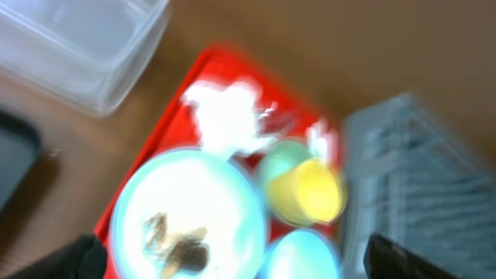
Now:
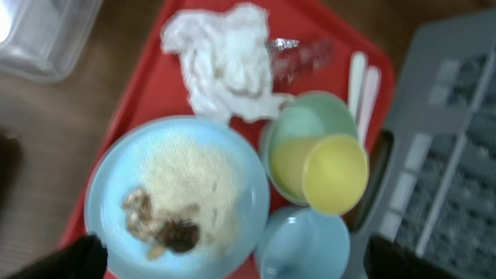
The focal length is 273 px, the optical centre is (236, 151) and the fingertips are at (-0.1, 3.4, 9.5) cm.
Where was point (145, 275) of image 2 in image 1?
out of view
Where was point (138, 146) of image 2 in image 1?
[159, 170]
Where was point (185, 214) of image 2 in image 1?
[195, 234]
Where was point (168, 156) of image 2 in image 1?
[183, 180]
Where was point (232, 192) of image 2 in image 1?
[236, 219]
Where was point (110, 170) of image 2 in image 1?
[135, 189]
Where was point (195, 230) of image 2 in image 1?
[204, 252]
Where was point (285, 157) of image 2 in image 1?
[276, 186]
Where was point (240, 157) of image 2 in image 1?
[240, 187]
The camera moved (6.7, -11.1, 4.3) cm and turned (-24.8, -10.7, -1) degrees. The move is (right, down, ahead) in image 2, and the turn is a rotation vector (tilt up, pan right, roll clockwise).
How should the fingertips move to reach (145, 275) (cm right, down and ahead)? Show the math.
Match in image 1: out of view, so can't triangulate
Estimated depth ≈ 27.9 cm
Right of the camera = (x - centre x) × depth / focal length = (145 - 236) × 27.9 / 273 = -9.3 cm
Down from the camera = (y - centre y) × depth / focal length = (275 - 151) × 27.9 / 273 = 12.7 cm
Offset = (right, down, depth) - fingertips = (-9.3, 12.7, 27.9) - (-0.1, 3.4, 9.5) = (-9.2, 9.3, 18.4) cm
Would the fingertips close on that exact spot? no
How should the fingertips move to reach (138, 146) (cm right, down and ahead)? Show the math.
Match in image 1: (159, 170)
Lens distortion: small
Without the rotation = (159, 170) rotated by (24.8, 10.7, 1) degrees = (210, 47)
Parallax in y = 47 - 146 = -99 px
Pixels from centre = 47 - 151 = -104 px
Depth = (focal length × move down - pixels from centre × move ahead) / parallax = (273 × (-11.1) - (-104) × 4.3) / (-99) = (-3030.3 - (-447.2)) / (-99) = -2583.1 / (-99) = 26.1 cm
Right of the camera = (x - centre x) × depth / focal length = (138 - 236) × 26.1 / 273 = -9.4 cm
Down from the camera = (y - centre y) × depth / focal length = (146 - 151) × 26.1 / 273 = -0.5 cm
Offset = (right, down, depth) - fingertips = (-9.4, -0.5, 26.1) - (-0.1, 3.4, 9.5) = (-9.3, -3.9, 16.6) cm
Would the fingertips close on that exact spot? no
